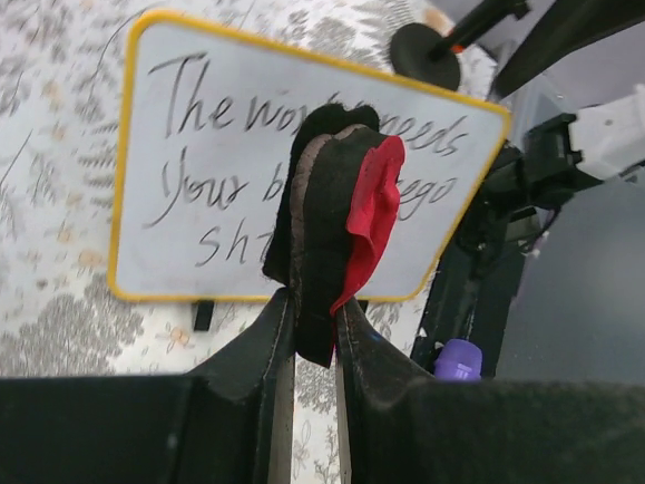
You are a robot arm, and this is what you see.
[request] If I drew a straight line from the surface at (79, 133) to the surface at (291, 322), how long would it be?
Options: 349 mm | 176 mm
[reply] 349 mm
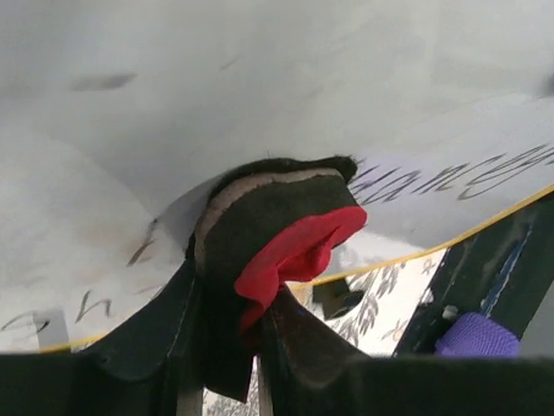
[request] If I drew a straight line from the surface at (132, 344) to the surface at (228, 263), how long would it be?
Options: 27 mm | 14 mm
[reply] 27 mm
